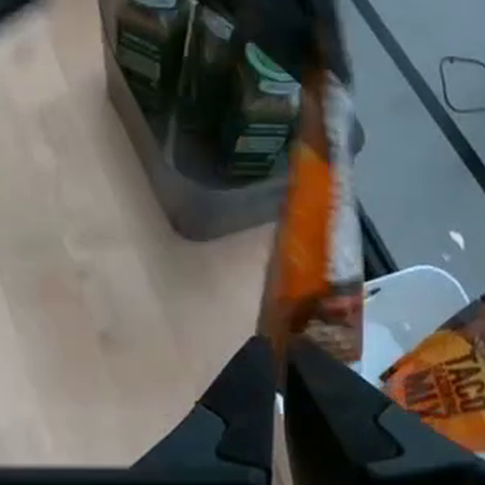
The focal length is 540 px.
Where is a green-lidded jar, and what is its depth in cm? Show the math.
Pixel: (153, 14)
Edges: (118, 35), (182, 45)
Span in pixels = sqrt((182 - 118)^2 + (45 - 35)^2) = 65 px
True span ≈ 4.7 cm
Distance = focal length * true span / span in pixels = 540 * 4.7 / 65 = 39.0 cm
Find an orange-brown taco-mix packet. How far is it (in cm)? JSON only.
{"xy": [470, 379], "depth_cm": 30.3}
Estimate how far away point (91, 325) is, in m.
0.357
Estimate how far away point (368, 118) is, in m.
1.698
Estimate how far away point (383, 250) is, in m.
0.408
